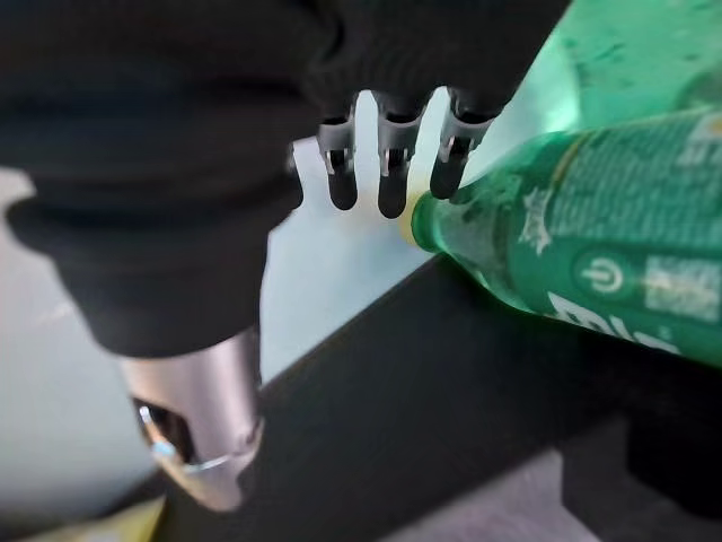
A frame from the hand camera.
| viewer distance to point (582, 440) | 10 cm |
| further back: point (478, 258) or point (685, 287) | point (478, 258) |
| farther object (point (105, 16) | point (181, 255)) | point (181, 255) |
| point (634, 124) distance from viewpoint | 9 cm |
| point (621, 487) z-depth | 9 cm |
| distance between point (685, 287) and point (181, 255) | 9 cm |
